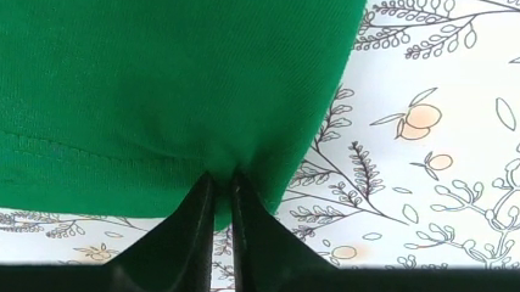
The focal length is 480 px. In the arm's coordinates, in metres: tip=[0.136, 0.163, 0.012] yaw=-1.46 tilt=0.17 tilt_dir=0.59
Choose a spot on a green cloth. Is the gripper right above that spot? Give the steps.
Green cloth: at (93, 15)
Where the gripper would land: (222, 184)
Error right in the picture: about -0.031 m
Error up in the picture: about 0.057 m
Picture right, in the arm's axes = (cos(yaw), sin(yaw)) = (cos(-1.46), sin(-1.46)) = (0.111, -0.994)
Picture up, in the arm's axes = (-sin(yaw), cos(yaw)) = (0.994, 0.111)
Move = error right * picture right + error up * picture up = -0.031 * (0.111, -0.994) + 0.057 * (0.994, 0.111) = (0.053, 0.037) m
New position = tip + move = (0.136, 0.163) + (0.053, 0.037) = (0.189, 0.200) m
Length of the move = sqrt(0.053^2 + 0.037^2) = 0.065 m
Lined up (within 0.02 m)? 0.065 >= 0.02, so no
